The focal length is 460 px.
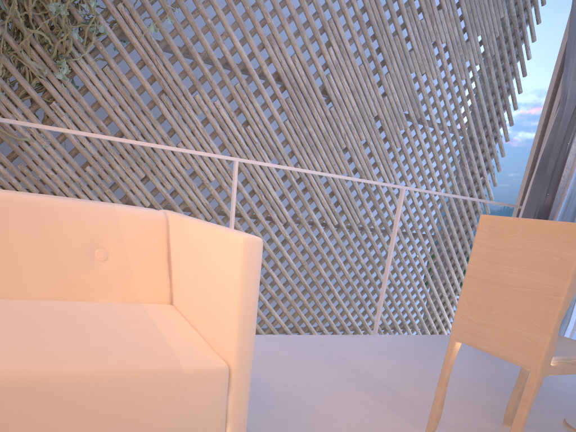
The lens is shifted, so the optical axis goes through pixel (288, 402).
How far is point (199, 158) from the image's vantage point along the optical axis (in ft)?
8.66

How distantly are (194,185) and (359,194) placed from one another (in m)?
1.22

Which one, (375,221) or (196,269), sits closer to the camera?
(196,269)

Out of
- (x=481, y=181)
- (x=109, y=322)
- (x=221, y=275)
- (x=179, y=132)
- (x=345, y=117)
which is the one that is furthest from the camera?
(x=481, y=181)

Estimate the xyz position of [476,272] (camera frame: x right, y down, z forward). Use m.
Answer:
(0.32, -0.22, 0.78)

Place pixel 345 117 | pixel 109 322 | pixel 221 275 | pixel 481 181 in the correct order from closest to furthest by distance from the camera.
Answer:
pixel 221 275 < pixel 109 322 < pixel 345 117 < pixel 481 181

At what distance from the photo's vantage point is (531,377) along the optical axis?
0.70 metres

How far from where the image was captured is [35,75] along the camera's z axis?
215 centimetres

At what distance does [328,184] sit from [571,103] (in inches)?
74.0

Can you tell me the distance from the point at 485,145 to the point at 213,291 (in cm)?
400

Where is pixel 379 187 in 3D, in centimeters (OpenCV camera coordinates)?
(66, -155, 333)

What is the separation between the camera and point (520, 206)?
5.60ft

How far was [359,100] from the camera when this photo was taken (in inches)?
118

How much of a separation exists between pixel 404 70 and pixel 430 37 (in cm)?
27

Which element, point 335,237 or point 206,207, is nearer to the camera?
point 206,207

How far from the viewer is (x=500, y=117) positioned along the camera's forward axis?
368cm

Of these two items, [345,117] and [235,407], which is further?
[345,117]

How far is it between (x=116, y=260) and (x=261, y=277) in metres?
2.45

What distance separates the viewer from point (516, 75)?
3.58 m

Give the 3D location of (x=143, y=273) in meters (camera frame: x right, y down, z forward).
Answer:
(-0.25, -0.22, 0.79)

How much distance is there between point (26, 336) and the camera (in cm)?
52

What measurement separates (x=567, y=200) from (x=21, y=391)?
1802 millimetres

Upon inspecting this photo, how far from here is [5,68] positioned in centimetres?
213
